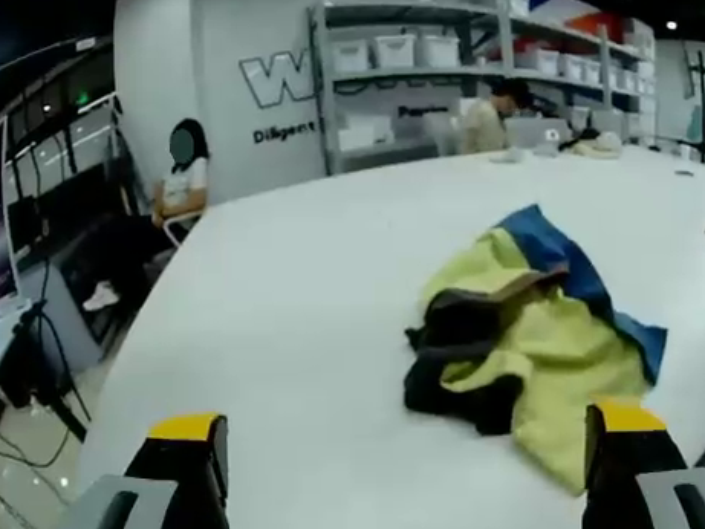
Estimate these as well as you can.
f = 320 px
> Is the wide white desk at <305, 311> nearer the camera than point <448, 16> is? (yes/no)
yes
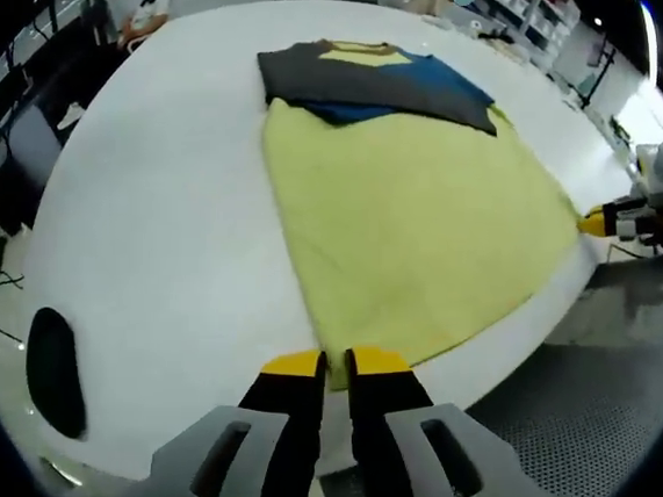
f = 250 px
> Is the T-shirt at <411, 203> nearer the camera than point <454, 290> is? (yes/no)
no
